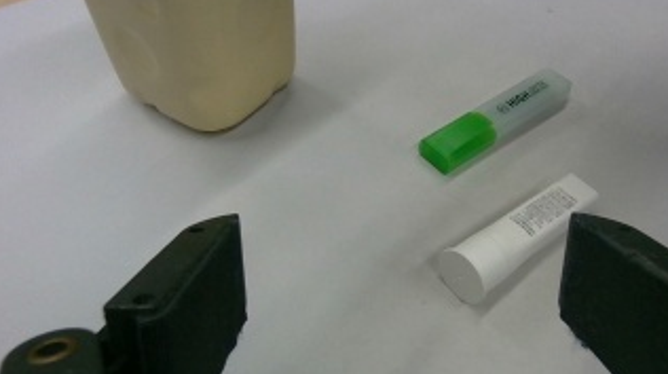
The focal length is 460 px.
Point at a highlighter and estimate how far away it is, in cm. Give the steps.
Position in the image: (491, 123)
Edges: (486, 101), (507, 138)
Span in pixels = √((507 - 486)² + (138 - 101)²) = 43 px
Physical span ≈ 2.7 cm
Distance from the camera = focal length × physical span / span in pixels = 460 × 2.7 / 43 = 28.9 cm
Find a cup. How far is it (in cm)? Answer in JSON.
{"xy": [195, 28], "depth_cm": 21.2}
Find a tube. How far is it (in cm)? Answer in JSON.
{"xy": [516, 237], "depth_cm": 21.0}
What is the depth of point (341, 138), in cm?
27.6
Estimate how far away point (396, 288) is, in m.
0.216
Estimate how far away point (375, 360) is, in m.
0.194
